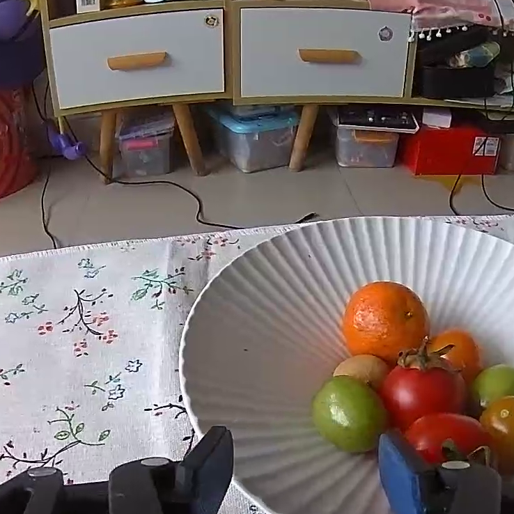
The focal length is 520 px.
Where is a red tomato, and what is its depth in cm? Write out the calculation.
Location: (423, 392)
Opposite edges: (382, 400), (456, 371)
Size in the image = √((456 − 382)² + (400 − 371)²) = 79 px
Physical size ≈ 3.2 cm
Distance from the camera = focal length × physical size / size in the image = 520 × 3.2 / 79 = 21.1 cm
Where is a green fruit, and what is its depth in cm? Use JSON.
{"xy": [347, 413], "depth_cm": 19.6}
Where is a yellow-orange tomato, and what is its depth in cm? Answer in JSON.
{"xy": [513, 426], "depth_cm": 18.0}
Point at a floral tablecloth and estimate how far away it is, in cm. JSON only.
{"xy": [42, 332], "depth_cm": 27.8}
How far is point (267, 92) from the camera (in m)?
1.024
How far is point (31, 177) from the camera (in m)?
1.122
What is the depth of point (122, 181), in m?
1.115
